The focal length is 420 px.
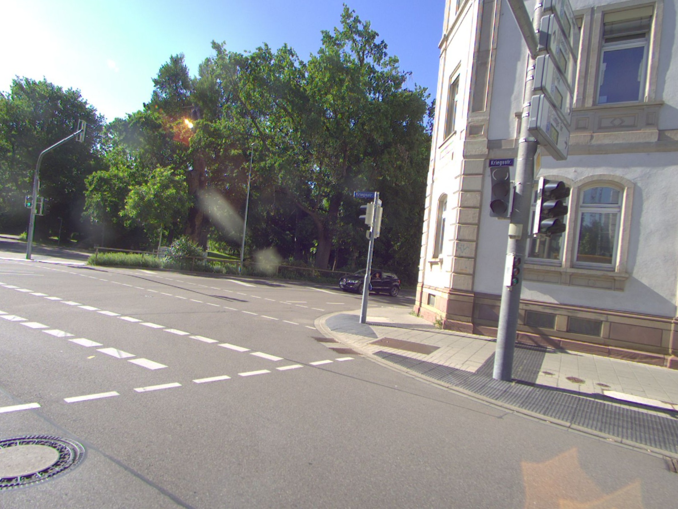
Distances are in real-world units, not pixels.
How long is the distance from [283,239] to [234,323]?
57.8 m

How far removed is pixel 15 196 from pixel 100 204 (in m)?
27.2

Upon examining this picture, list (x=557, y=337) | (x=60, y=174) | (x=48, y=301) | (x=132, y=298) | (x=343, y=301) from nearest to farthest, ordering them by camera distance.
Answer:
(x=48, y=301)
(x=557, y=337)
(x=132, y=298)
(x=343, y=301)
(x=60, y=174)

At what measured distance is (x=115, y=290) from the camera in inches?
476

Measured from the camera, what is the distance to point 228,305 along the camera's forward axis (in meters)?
12.2

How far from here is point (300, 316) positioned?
11.9 meters

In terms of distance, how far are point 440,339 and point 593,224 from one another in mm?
4460

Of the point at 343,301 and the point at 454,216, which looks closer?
the point at 454,216

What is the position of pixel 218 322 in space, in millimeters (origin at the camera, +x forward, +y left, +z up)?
(8932, 2624, -1427)

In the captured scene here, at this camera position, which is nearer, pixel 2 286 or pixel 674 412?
pixel 674 412

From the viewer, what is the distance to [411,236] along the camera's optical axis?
3887cm

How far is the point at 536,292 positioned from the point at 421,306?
14.8ft

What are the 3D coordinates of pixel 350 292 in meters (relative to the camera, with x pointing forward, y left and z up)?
(24.30, -0.63, -2.10)

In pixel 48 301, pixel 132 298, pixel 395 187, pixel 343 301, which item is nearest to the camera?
pixel 48 301

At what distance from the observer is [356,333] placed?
9.75 m

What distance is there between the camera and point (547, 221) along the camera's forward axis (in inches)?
253

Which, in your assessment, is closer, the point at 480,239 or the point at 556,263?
the point at 556,263

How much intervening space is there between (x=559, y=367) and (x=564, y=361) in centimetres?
71

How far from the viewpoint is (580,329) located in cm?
1000

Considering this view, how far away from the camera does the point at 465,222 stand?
37.0 feet

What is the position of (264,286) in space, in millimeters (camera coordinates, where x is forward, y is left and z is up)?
(20797, 3752, -1526)

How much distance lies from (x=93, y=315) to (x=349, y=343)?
511 cm

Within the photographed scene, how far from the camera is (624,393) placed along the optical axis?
671cm
